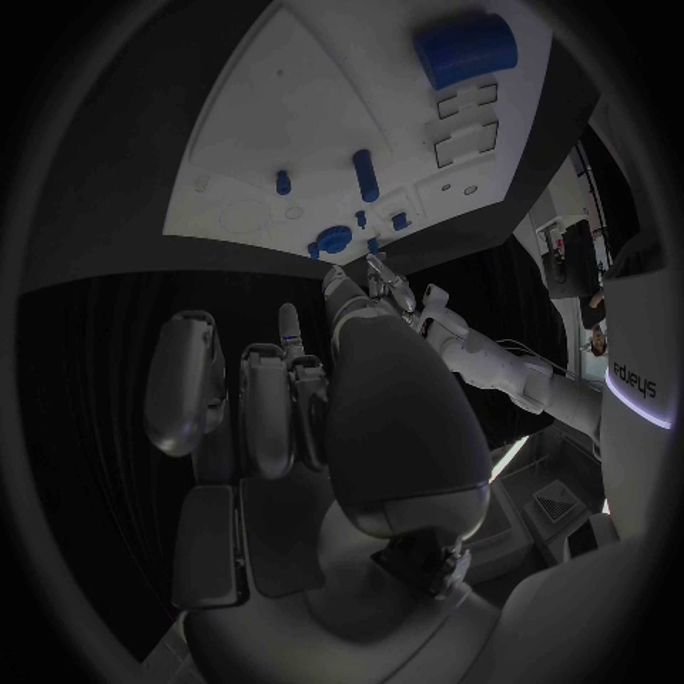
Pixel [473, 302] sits 104.0 cm from the camera.
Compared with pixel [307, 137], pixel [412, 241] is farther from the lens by 30.4 cm.
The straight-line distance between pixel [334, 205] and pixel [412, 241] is 26.5 cm.
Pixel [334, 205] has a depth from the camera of 23.5 cm.
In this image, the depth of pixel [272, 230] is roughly 24.9 cm.
